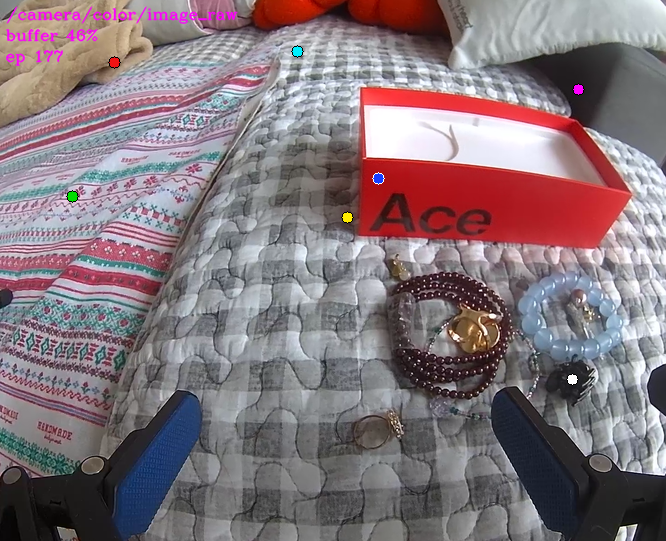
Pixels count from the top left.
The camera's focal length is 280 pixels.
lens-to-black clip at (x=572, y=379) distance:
0.134 m
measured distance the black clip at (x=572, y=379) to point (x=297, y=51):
0.537 m
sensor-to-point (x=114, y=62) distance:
0.460 m
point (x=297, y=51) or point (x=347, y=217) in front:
point (x=347, y=217)
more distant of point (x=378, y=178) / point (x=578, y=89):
point (x=578, y=89)
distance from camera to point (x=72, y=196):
0.327 m
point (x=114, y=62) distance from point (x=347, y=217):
0.614 m
